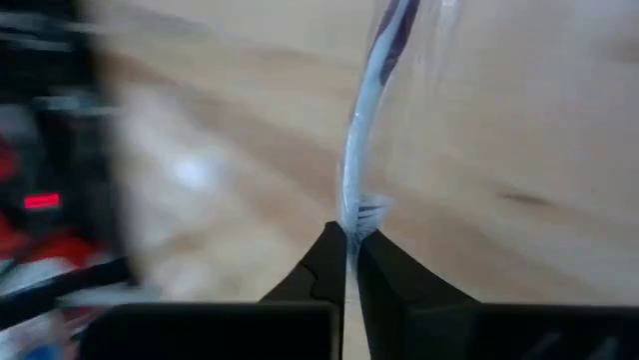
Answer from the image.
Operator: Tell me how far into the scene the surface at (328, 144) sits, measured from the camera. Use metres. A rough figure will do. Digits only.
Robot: 0.18
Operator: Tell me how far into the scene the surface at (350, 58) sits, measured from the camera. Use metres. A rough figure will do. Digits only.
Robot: 0.16
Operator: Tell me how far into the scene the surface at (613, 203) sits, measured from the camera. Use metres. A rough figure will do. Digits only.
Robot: 0.10
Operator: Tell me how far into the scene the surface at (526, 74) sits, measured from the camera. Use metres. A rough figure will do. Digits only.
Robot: 0.11
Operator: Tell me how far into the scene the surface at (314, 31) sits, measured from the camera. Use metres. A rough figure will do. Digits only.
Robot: 0.17
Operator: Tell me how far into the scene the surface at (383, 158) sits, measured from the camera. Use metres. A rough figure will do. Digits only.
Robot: 0.16
